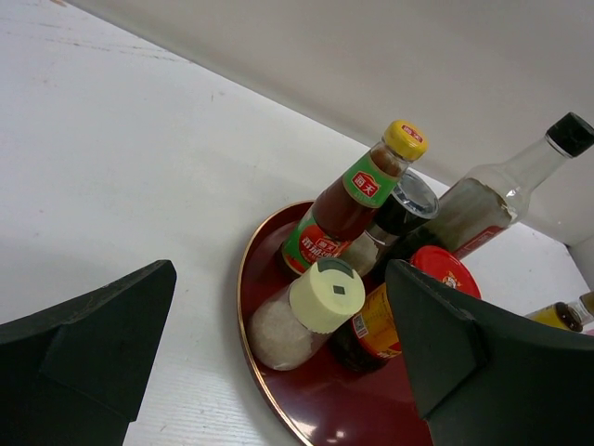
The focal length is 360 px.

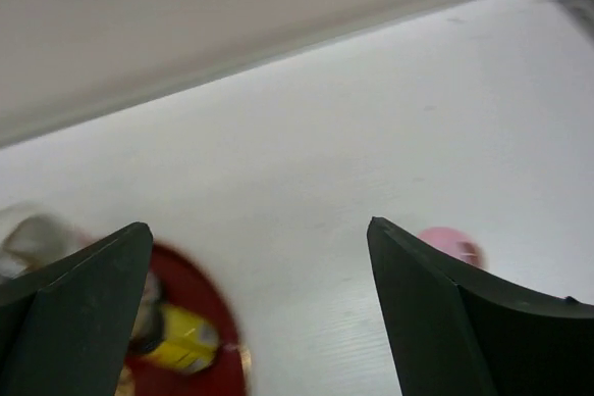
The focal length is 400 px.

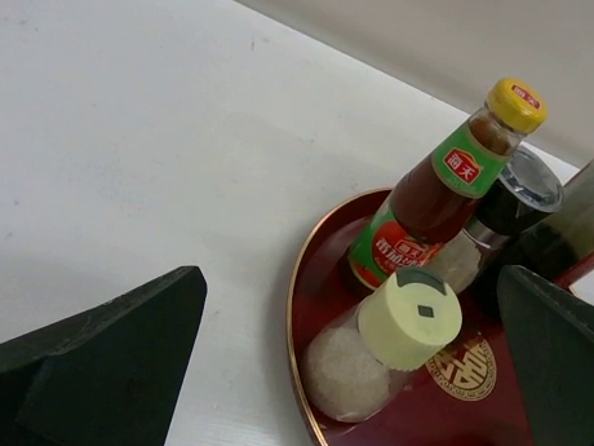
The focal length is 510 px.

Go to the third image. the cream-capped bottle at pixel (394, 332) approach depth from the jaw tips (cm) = 3.5
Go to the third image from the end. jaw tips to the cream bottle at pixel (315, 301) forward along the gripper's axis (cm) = 3.6
